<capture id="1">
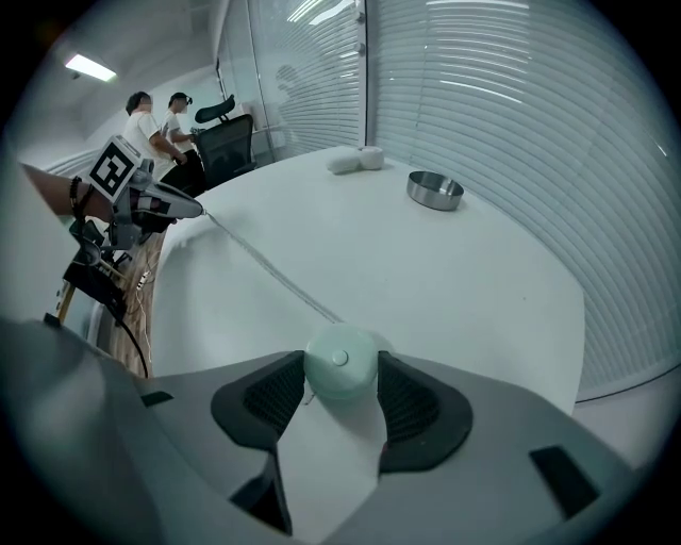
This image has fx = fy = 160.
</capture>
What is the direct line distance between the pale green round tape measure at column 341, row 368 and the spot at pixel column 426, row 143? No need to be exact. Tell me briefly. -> My estimate is 49 cm.
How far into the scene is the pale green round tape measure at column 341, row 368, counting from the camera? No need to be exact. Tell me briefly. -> Close to 10 cm.
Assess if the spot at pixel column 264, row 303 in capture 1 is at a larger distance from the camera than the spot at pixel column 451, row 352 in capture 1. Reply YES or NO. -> YES
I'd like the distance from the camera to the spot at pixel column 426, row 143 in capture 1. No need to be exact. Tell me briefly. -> 31 cm from the camera.
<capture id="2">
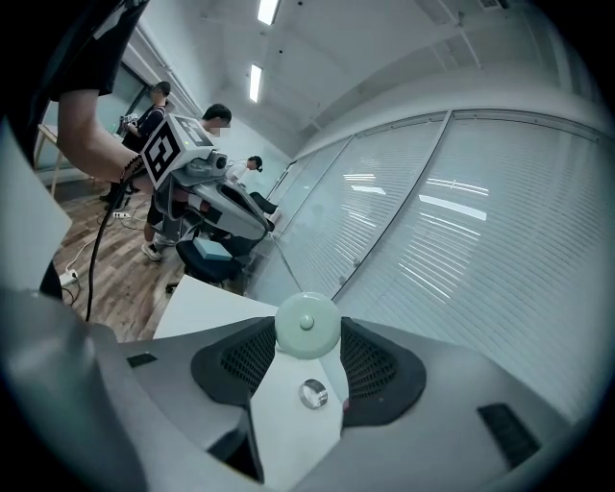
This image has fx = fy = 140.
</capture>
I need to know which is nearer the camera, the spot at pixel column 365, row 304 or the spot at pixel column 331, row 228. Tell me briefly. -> The spot at pixel column 365, row 304, I think.
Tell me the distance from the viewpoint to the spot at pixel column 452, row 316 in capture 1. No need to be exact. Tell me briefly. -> Somewhere near 14 cm.
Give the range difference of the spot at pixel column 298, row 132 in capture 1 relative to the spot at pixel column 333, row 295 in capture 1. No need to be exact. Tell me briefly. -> The gap is 54 cm.
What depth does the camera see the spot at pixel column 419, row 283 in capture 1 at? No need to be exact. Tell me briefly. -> It's roughly 16 cm from the lens.
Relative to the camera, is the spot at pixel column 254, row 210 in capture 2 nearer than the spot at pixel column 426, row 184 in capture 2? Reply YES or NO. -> YES
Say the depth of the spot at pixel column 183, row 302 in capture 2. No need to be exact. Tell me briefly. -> Maybe 38 cm.
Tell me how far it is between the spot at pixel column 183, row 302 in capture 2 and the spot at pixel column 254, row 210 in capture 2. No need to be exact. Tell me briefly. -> Roughly 47 cm.
